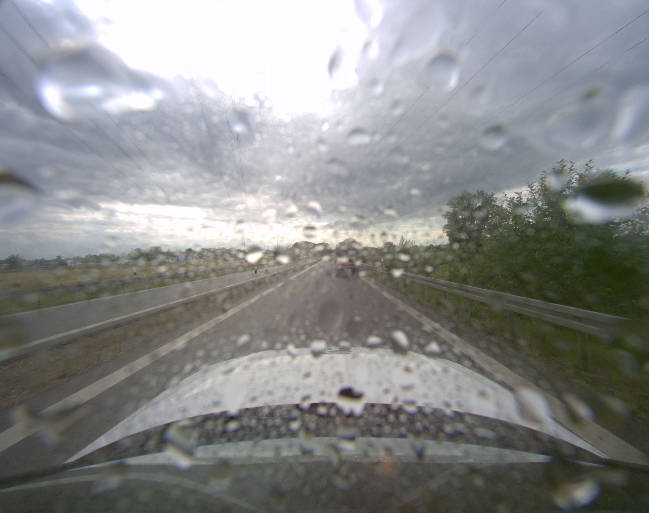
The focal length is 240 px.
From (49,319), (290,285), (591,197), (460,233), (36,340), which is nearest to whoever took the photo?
(36,340)

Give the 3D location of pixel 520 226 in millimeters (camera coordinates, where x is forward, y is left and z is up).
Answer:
(7905, -6230, 930)

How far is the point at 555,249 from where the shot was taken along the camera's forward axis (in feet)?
17.4

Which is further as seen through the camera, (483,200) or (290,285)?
(483,200)

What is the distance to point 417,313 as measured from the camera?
6.31 m

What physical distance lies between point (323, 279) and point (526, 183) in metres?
12.5

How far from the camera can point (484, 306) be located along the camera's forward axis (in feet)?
21.3

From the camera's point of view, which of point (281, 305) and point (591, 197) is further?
point (281, 305)

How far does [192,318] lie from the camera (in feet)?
20.9

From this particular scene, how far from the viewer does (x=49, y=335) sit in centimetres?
520

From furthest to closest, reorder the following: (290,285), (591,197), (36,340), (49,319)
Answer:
(290,285), (49,319), (591,197), (36,340)

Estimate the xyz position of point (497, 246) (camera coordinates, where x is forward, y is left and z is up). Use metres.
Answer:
(7.06, -4.90, 0.26)

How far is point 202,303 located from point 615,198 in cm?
1203

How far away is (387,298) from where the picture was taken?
336 inches

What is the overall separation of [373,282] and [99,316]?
452 inches

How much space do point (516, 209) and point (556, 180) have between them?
5.68 ft

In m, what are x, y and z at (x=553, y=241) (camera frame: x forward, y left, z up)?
(5.92, -5.48, 0.33)

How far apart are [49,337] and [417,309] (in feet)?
28.5

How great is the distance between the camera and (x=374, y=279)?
15.8 m

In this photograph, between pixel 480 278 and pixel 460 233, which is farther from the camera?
pixel 460 233

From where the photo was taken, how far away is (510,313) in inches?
185

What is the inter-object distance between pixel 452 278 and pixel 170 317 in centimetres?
1142

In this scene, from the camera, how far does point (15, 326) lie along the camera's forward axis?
646cm
